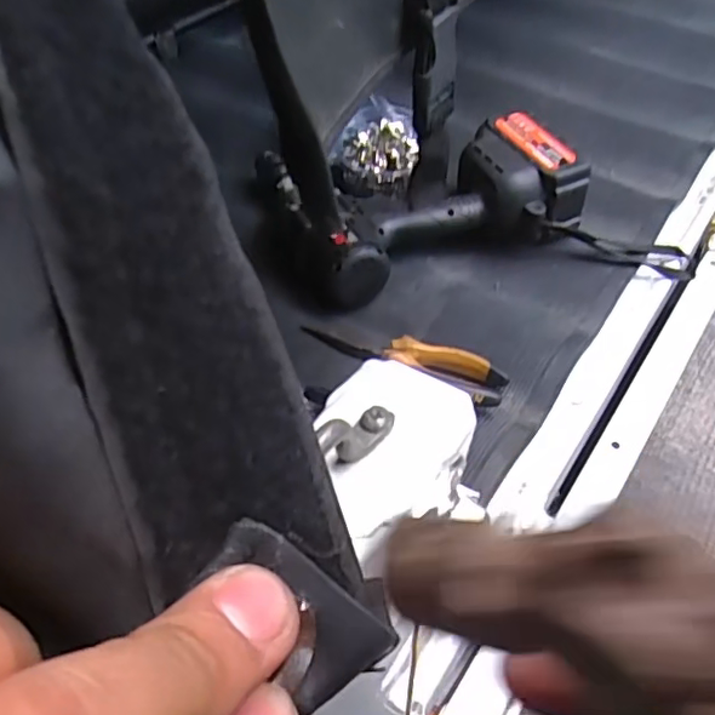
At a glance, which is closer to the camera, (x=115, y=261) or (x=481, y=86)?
(x=115, y=261)

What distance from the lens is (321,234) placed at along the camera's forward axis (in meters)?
0.544

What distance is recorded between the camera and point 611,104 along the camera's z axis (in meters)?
0.792

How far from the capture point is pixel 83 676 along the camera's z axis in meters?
0.079

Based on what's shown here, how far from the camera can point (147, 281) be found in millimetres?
103

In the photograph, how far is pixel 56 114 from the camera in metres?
0.092

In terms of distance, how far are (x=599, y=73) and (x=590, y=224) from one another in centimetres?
28.8

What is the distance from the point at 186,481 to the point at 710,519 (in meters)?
1.469

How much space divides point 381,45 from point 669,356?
0.730 meters

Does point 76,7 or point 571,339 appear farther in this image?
point 571,339

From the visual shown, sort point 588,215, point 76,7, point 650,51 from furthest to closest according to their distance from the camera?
point 650,51 → point 588,215 → point 76,7

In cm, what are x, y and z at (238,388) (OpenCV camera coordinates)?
(-2.1, 0.5, 11.8)

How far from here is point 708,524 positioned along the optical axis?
1339mm

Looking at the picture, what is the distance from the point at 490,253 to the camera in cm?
61.5

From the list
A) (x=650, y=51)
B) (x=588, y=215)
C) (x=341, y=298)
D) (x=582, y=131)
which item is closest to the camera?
(x=341, y=298)

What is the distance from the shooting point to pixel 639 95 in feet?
2.615

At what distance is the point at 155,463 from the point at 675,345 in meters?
0.929

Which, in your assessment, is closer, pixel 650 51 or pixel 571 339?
pixel 571 339

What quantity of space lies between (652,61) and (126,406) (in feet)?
3.054

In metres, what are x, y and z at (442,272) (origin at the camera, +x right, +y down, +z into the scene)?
(0.075, -0.075, 0.601)

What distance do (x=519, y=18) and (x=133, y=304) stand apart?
0.956 meters

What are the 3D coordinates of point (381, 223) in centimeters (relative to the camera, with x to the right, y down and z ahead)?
(2.0, -11.2, 57.2)

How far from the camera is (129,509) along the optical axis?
10.6cm
